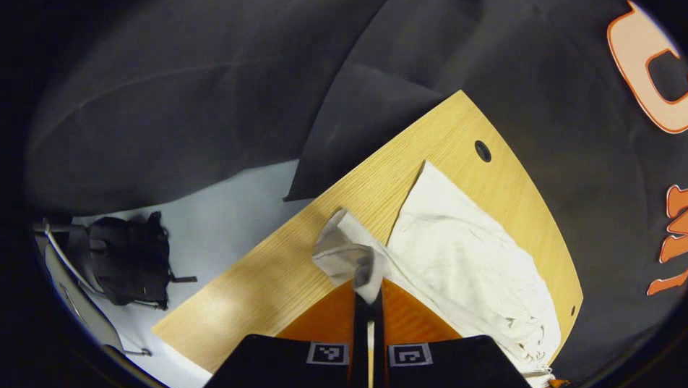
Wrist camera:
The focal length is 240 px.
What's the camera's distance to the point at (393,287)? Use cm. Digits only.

12.4

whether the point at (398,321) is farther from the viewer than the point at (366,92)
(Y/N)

N

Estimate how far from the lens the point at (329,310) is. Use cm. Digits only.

10.0

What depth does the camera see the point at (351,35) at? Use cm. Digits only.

36.7

